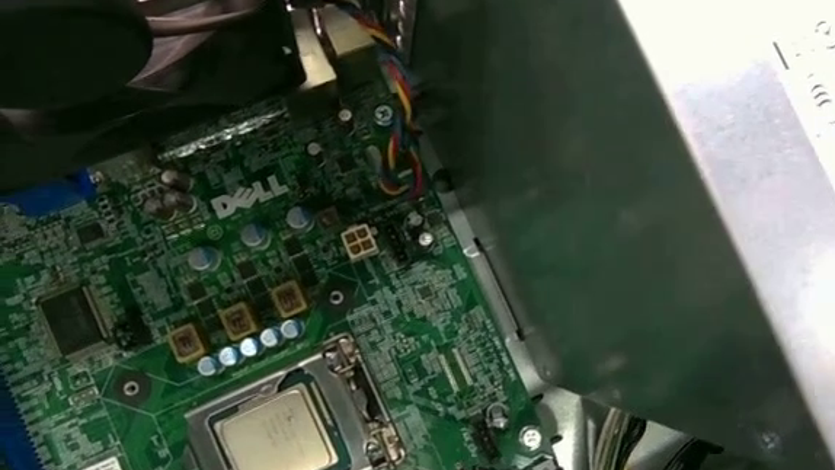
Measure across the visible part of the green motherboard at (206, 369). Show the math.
Real size ≈ 15.9 cm
Opposite edges: (31, 434), (470, 271)
Size in the image = sqrt((470 - 31)^2 + (434 - 271)^2) = 468 px
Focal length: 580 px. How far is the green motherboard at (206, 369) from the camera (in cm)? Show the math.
Depth = focal length * real size / size in the image = 580 * 15.9 / 468 = 19.7 cm
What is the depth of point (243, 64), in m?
0.15
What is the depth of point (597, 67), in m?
0.09
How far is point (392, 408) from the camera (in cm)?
20.9
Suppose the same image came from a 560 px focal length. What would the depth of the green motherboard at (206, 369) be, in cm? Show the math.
Depth = focal length * real size / size in the image = 560 * 15.9 / 468 = 19.0 cm
